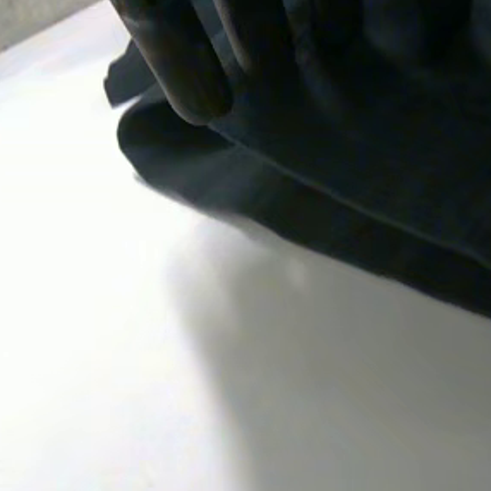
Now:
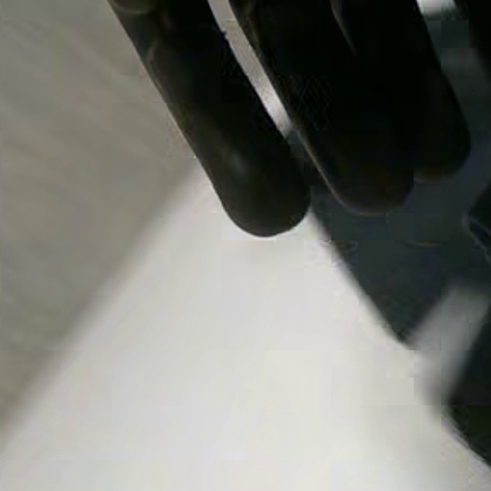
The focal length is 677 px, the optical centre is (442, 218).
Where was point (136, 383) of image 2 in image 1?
[24, 113]
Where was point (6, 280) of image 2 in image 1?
out of view
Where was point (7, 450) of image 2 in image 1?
out of view
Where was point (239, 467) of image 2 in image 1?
[71, 215]
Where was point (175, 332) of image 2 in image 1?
[88, 79]
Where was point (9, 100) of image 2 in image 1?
out of view
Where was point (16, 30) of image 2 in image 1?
out of view
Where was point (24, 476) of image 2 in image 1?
out of view
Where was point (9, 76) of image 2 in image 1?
out of view
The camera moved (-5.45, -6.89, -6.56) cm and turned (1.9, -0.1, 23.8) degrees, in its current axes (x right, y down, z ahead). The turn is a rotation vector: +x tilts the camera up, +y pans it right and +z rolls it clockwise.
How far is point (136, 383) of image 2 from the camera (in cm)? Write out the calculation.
Same point in image 1: (24, 113)
Lens distortion: too large to triangulate
Depth ≈ 56.3 cm
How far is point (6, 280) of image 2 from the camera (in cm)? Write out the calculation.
Same point in image 1: out of view, so can't triangulate
Depth ≈ 64.7 cm
